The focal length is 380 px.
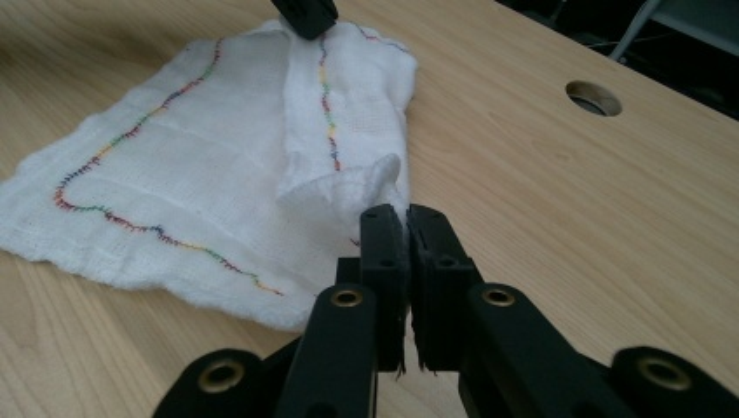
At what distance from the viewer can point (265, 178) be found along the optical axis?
209 mm

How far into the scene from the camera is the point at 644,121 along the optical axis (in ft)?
1.038

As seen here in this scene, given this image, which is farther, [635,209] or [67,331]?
[635,209]

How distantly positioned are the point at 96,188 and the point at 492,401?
0.214 m

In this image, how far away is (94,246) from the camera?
6.97 inches

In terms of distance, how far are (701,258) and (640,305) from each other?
0.067 meters

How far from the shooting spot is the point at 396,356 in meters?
0.078

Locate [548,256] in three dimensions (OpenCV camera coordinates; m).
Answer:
(0.102, 0.027, 0.215)

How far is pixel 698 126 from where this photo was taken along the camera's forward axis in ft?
1.059

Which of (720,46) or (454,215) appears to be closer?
(454,215)

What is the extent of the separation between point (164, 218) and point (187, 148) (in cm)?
4.9

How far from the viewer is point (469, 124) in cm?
27.9

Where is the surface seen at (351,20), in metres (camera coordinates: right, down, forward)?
(-0.016, -0.175, 0.349)

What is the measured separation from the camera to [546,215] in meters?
0.235

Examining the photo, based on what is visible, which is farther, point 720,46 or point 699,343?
point 720,46

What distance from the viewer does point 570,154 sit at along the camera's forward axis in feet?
0.902

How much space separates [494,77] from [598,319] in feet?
0.703

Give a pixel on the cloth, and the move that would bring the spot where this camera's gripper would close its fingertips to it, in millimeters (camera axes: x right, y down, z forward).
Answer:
(176, 175), offset (-114, -25, 95)
